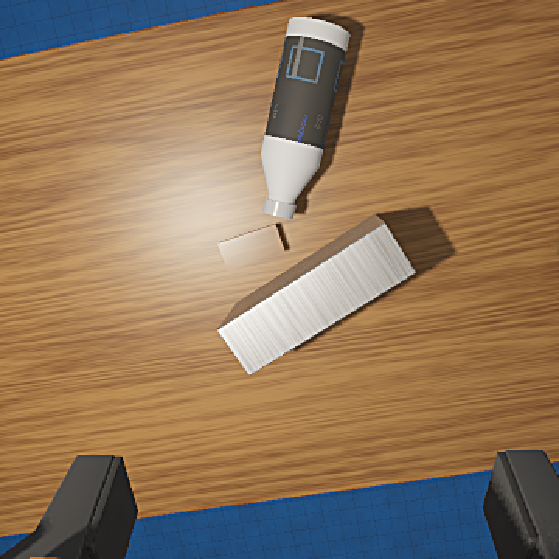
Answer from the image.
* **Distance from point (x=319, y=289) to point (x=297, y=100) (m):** 0.164
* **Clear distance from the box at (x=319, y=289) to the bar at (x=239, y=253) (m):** 0.018
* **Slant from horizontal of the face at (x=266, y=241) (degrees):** 0
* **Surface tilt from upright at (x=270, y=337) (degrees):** 90
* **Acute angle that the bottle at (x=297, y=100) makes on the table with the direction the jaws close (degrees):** 76
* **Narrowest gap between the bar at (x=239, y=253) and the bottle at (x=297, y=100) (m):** 0.010
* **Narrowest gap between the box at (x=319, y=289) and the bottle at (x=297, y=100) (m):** 0.041
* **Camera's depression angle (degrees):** 78
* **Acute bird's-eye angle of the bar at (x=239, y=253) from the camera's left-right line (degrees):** 19
